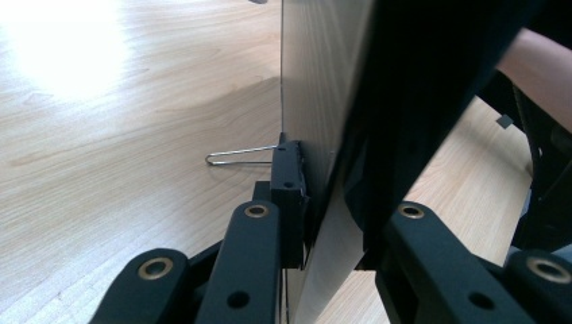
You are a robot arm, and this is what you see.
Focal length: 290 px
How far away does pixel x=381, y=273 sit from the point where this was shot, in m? approx. 0.076 m
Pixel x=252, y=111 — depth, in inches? approx. 13.1 in
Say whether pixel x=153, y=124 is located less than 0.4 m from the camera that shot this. yep
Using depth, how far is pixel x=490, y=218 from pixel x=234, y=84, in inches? approx. 14.1 in
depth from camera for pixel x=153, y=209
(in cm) approx. 23.3 cm
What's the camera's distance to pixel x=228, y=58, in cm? approx. 37.0 cm
